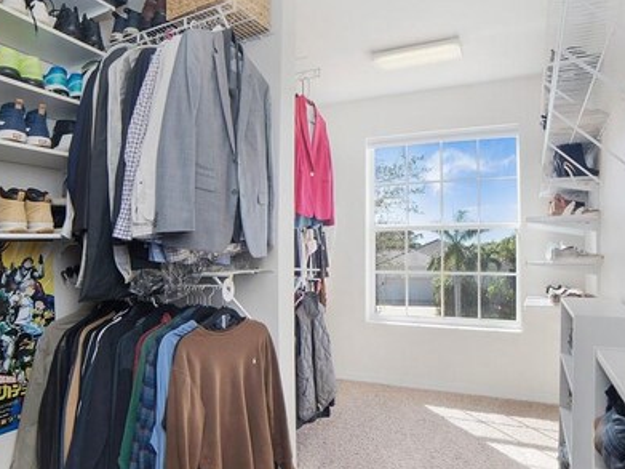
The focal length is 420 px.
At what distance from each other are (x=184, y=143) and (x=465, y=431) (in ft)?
7.66

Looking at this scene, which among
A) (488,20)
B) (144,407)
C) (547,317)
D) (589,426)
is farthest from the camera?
(547,317)

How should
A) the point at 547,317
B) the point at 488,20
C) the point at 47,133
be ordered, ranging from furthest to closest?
the point at 547,317
the point at 488,20
the point at 47,133

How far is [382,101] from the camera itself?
143 inches

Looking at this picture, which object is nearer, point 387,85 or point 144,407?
point 144,407

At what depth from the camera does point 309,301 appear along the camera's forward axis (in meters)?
2.69

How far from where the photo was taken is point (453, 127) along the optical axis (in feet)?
11.0

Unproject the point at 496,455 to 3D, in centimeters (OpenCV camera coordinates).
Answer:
(103, 123, 223)

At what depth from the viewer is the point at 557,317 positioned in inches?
116

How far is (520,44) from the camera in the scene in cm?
256

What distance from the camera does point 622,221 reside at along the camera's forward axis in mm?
1852

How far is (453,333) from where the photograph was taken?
10.9 feet

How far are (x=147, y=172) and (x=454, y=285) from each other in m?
2.71

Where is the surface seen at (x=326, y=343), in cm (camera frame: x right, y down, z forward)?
(11, 68, 264)

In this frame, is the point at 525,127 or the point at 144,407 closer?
the point at 144,407

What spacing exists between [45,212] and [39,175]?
0.39 metres

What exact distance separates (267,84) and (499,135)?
2.16 meters

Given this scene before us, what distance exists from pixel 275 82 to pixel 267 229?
700mm

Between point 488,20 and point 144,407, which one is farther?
point 488,20

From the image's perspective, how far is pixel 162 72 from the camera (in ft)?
5.44

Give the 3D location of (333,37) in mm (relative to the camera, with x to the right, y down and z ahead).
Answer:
(147, -1231, 2622)

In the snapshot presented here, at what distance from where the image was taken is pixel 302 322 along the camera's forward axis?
8.34ft

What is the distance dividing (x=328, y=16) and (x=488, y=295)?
7.91 feet
